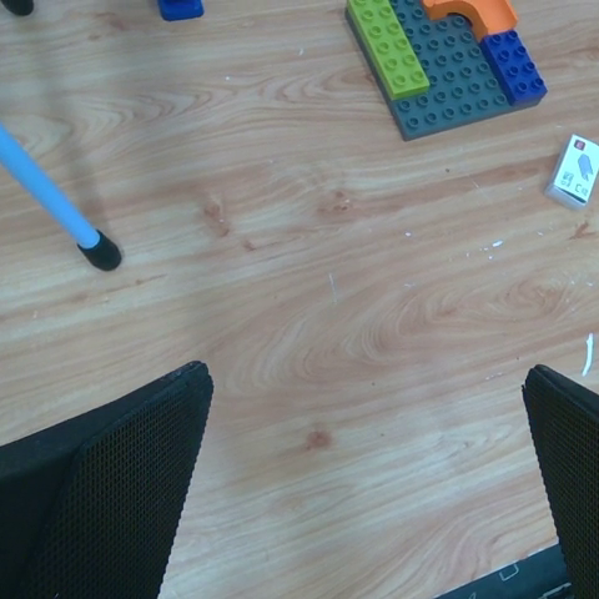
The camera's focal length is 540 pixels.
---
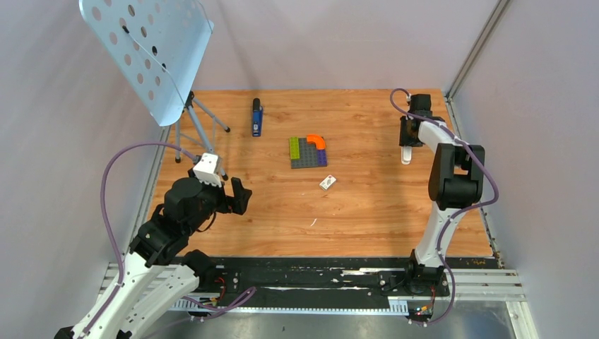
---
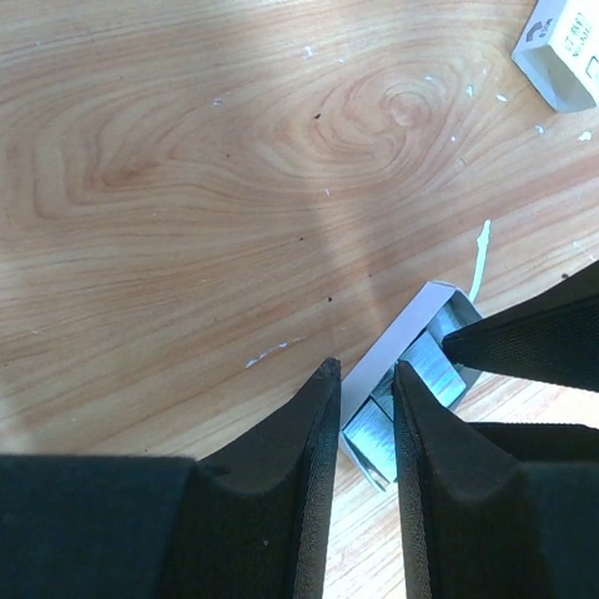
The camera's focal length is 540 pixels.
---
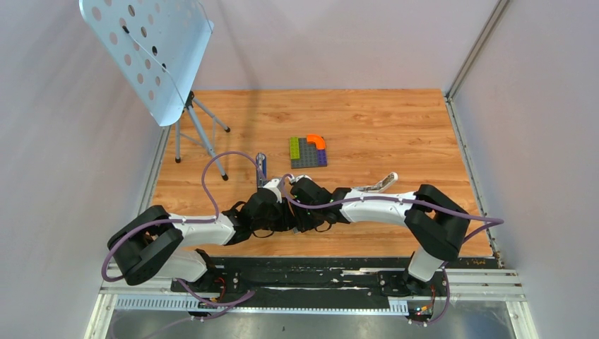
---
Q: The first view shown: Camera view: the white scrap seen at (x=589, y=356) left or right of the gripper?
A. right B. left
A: A
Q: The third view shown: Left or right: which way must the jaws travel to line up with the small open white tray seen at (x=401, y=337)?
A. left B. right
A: B
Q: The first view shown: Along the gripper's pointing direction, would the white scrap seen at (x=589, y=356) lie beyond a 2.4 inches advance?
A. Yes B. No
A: A
